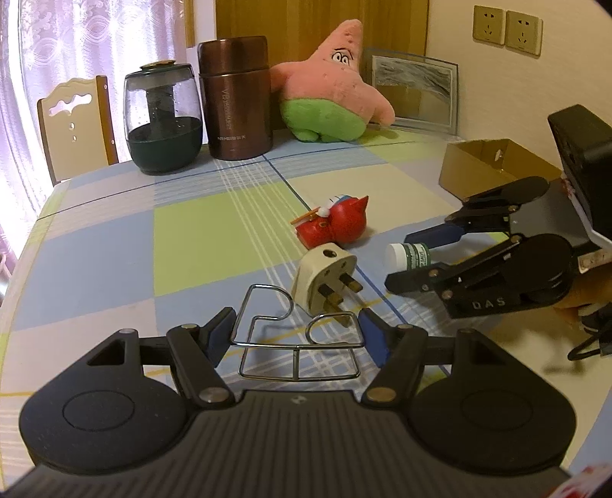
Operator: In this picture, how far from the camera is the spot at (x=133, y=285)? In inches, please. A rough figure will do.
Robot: 9 in
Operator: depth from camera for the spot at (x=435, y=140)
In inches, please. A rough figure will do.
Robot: 21 in
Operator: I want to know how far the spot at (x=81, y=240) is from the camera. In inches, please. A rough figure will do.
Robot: 11 in
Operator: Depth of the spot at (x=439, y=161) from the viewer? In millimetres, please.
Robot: 438 mm
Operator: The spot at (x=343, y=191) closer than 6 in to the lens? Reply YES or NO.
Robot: NO
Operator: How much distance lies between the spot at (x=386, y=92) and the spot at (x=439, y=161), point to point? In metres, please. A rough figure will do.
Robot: 0.20 m
